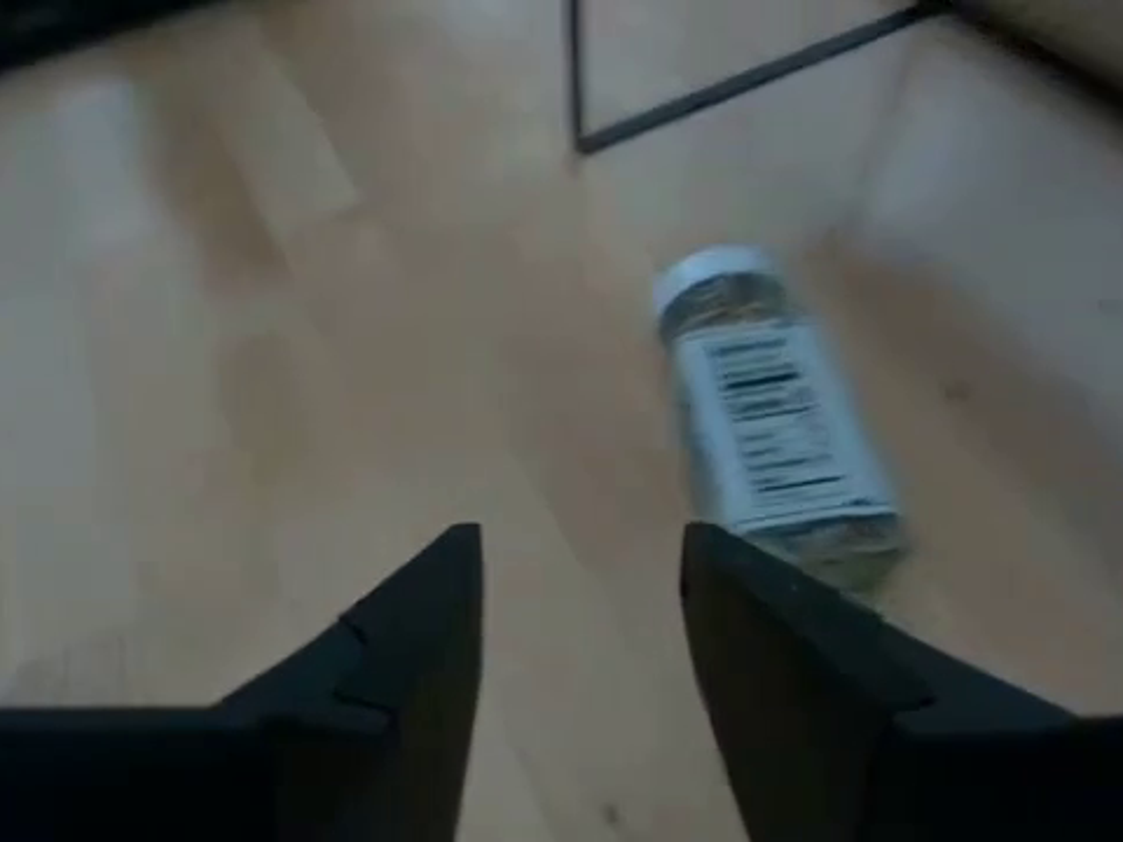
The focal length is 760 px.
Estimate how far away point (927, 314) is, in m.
0.270
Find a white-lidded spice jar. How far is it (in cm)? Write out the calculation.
Location: (791, 487)
Endpoints: (691, 461), (847, 393)
Size in the image = sqrt((847 - 691)^2 + (461 - 393)^2) = 170 px
True size: about 4.5 cm
Depth = focal length * true size / size in the image = 760 * 4.5 / 170 = 20.1 cm
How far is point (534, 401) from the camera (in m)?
0.267
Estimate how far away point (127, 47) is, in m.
0.439
